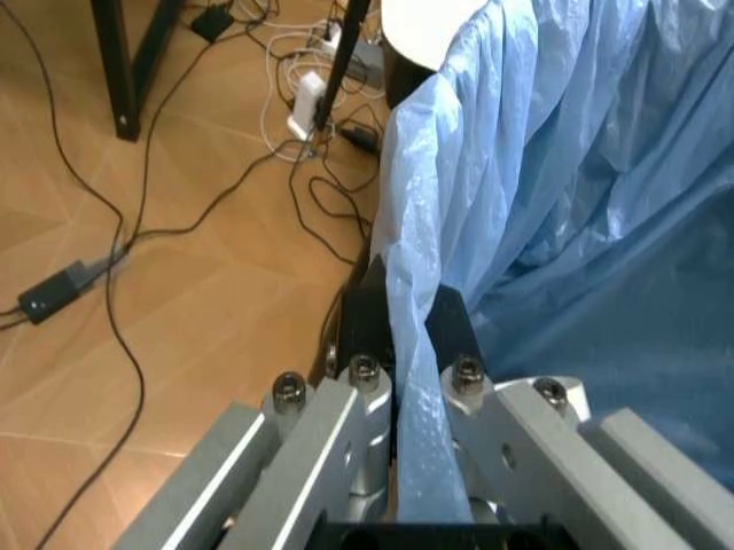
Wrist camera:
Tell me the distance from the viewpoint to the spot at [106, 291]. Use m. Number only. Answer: 0.865
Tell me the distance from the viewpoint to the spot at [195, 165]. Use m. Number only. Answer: 1.104
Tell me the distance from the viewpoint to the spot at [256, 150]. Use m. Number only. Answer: 1.205
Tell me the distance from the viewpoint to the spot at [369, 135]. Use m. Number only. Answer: 1.393
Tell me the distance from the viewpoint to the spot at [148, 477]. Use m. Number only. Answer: 0.739
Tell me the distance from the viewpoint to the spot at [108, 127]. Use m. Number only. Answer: 1.064
